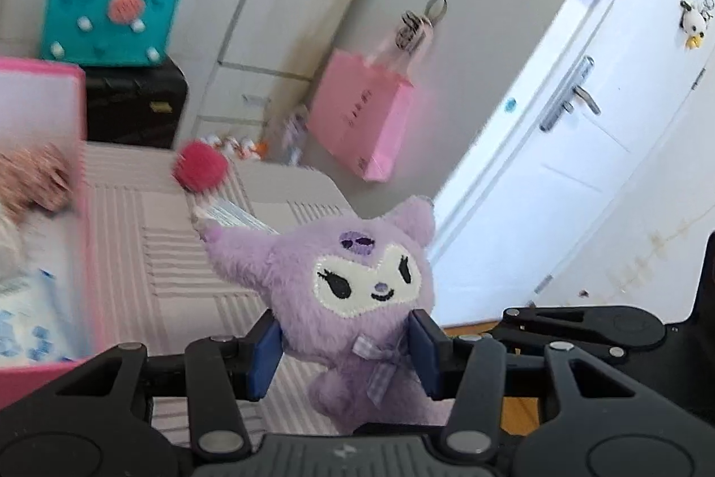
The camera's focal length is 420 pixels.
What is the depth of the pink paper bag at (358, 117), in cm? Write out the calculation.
True span: about 27.5 cm
Opposite edges: (342, 164), (378, 65)
Apparent span = sqrt((378 - 342)^2 + (164 - 65)^2) = 105 px
Depth = focal length * true span / apparent span = 420 * 27.5 / 105 = 110.0 cm
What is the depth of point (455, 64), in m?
0.923
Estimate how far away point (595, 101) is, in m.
0.942
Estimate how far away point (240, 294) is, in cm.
35.9
